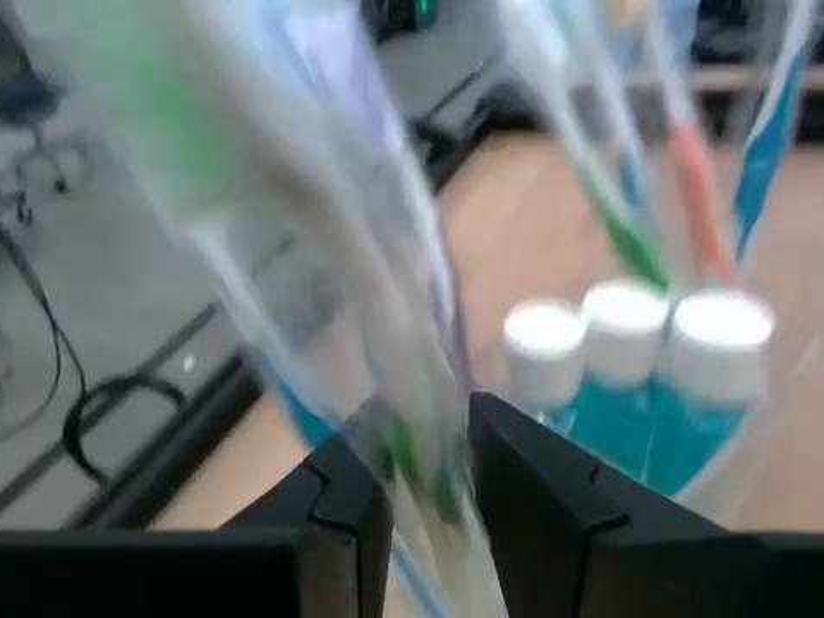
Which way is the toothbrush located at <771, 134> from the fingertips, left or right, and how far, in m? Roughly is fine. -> Approximately 0.11 m to the right.
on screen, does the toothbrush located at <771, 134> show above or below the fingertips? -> In the picture, the toothbrush located at <771, 134> is above the fingertips.
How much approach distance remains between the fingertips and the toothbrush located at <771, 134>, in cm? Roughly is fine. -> Roughly 8 cm.
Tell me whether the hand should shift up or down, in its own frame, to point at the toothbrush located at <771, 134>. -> The gripper should go up.
